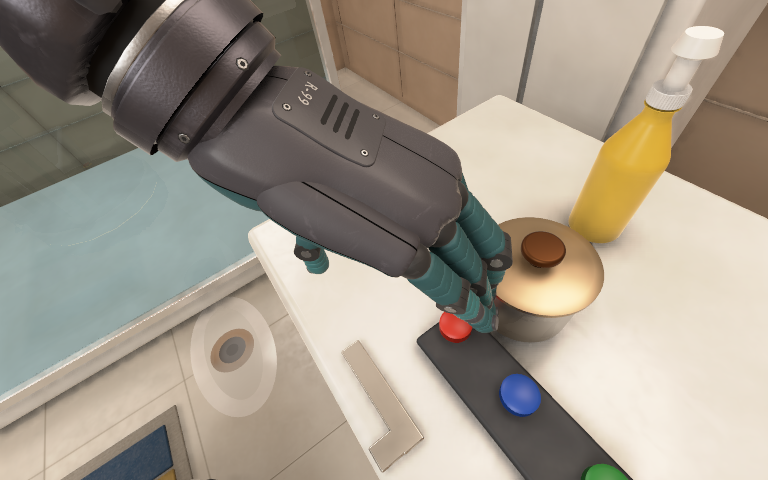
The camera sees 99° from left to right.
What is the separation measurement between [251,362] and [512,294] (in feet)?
4.045

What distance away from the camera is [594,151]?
60.8cm

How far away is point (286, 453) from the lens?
1.093 meters

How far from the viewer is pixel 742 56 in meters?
0.855

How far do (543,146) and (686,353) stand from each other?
0.402 metres

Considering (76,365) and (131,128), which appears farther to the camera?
(76,365)

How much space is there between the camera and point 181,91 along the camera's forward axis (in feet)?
0.312

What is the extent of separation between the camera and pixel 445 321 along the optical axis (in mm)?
406

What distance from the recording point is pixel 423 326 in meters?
0.444

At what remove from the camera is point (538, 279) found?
1.164 feet

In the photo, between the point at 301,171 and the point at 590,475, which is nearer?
the point at 301,171

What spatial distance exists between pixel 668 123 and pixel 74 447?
1.863 m

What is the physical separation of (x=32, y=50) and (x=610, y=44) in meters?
0.847

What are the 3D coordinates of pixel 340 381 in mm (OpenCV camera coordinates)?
(-54, 177, 414)

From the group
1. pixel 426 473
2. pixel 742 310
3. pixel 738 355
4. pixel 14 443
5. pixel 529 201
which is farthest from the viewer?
pixel 14 443

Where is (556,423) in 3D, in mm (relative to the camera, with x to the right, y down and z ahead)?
(178, 189, 340)

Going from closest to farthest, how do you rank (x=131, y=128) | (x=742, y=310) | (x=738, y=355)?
(x=131, y=128) < (x=738, y=355) < (x=742, y=310)

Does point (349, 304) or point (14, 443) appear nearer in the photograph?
point (349, 304)

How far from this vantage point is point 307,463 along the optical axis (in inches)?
42.04

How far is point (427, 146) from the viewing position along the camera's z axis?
5.75 inches

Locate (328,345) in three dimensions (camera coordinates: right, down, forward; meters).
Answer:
(-0.075, 0.142, 0.444)

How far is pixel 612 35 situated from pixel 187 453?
1653mm

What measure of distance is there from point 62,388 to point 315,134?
1812mm
